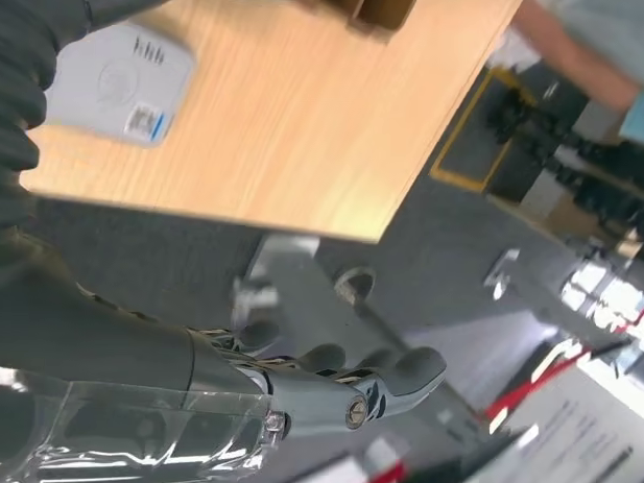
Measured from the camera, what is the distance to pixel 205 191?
460 mm

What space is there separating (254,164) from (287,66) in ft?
0.345

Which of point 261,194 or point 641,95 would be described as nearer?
point 261,194

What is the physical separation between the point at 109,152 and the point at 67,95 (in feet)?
0.183

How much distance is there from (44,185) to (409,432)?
1165mm

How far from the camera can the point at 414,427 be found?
1.251 meters

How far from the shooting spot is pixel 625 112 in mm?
808

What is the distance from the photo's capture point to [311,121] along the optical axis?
1.617ft

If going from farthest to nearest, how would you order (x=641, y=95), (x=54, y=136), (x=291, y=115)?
1. (x=641, y=95)
2. (x=291, y=115)
3. (x=54, y=136)

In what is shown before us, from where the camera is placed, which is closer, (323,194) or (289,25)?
(289,25)

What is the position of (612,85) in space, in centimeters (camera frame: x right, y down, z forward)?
(52.7, -28.4, 79.8)

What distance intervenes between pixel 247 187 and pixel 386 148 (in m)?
0.212

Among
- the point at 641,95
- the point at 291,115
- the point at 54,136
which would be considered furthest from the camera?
the point at 641,95

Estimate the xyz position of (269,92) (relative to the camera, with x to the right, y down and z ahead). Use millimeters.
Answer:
(-50, -144, 439)

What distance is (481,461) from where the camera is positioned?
1118 mm

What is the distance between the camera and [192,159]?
42.9 centimetres

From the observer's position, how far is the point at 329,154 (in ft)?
1.781

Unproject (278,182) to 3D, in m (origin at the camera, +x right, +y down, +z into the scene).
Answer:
(-0.050, -0.068, 0.517)

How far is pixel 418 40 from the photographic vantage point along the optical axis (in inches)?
20.63

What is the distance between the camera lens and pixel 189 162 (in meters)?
0.428

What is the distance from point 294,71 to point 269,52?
0.036m

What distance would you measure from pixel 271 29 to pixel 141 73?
0.128 m

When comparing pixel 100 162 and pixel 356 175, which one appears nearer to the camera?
pixel 100 162
